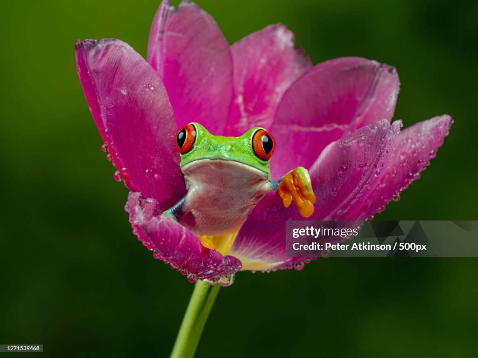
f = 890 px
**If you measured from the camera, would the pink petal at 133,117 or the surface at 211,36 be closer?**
the pink petal at 133,117

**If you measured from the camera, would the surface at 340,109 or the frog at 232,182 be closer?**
the frog at 232,182

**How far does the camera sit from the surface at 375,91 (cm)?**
22.7 cm

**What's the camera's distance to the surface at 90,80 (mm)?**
194 mm

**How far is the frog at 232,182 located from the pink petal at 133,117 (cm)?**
2.7 cm

